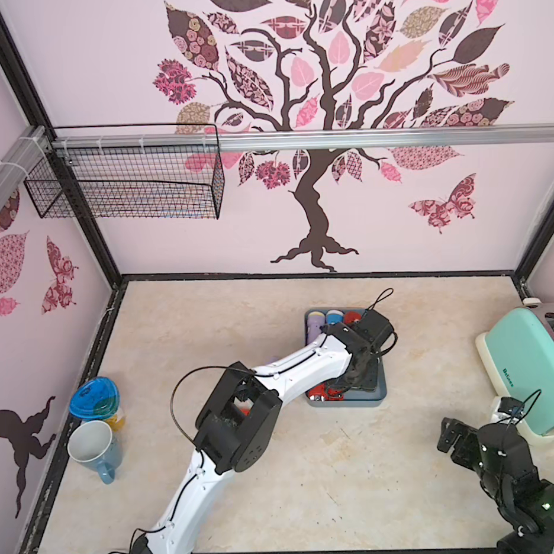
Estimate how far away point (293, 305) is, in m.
1.169
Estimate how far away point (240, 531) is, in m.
0.811
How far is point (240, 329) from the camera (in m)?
1.120
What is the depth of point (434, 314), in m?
1.152
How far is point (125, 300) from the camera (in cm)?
119.4
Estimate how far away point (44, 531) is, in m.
0.811
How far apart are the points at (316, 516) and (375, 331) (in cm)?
37.7
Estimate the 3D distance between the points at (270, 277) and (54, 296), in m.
0.547
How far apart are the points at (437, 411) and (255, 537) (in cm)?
46.8
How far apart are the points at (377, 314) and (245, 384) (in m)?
0.310
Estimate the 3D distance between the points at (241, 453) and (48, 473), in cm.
61.5
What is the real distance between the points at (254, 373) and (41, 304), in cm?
62.0
